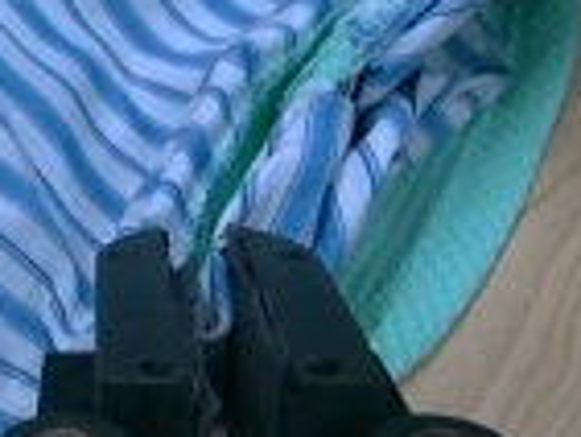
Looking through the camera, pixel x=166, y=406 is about 74 millimeters away.
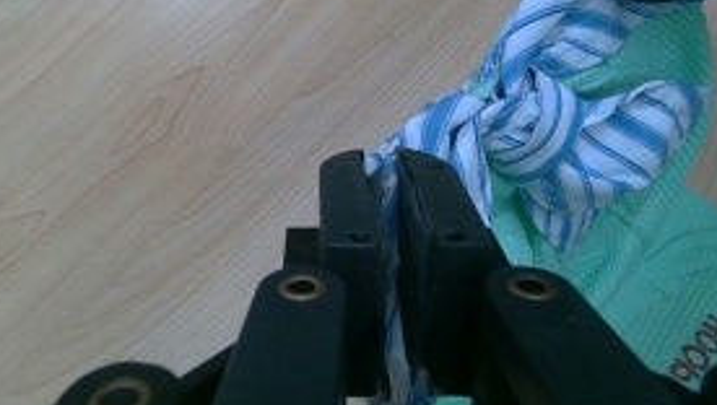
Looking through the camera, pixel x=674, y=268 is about 230 millimeters away.
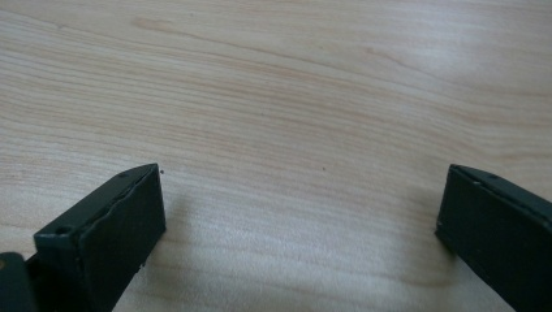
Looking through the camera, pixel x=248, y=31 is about 135 millimeters away.
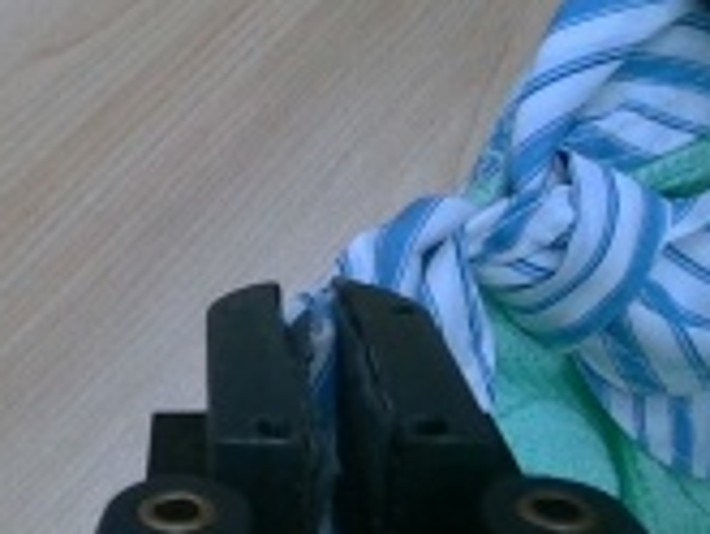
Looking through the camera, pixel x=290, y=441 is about 75 millimeters away.
